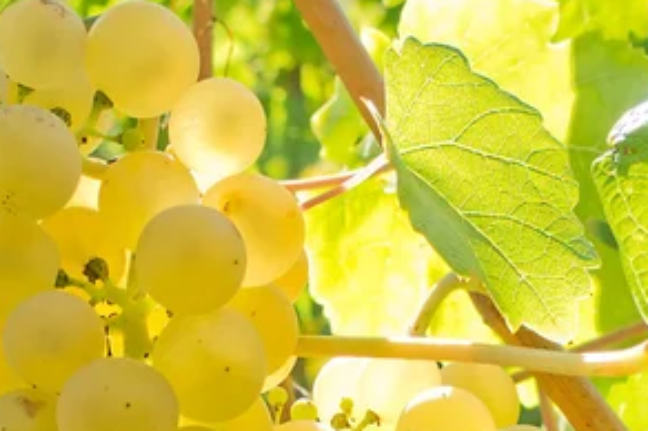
Estimate how far the grapevine leaf located at 487,185 lies from the yellow grape located at 118,414 in the physical scene.
A. 0.8in B. 1.6in C. 3.3in
C

What's farther from the viewpoint: the yellow grape located at 118,414 or the grapevine leaf located at 487,185?
A. the grapevine leaf B. the yellow grape
A

